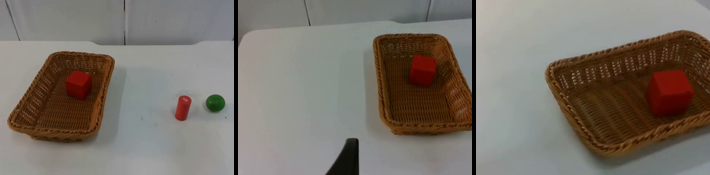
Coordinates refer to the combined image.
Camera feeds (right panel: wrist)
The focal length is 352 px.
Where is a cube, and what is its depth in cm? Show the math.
Pixel: (670, 91)
Edge pixels: (645, 96), (693, 91)
Size in the image = √((693 - 645)² + (96 - 91)²) = 48 px
Actual size ≈ 7.6 cm
Distance = focal length · actual size / size in the image = 352 · 7.6 / 48 = 55.7 cm
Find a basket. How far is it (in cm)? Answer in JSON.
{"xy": [567, 107], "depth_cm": 49.6}
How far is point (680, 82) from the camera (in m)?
0.529
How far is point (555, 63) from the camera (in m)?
0.549
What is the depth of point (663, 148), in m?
0.535
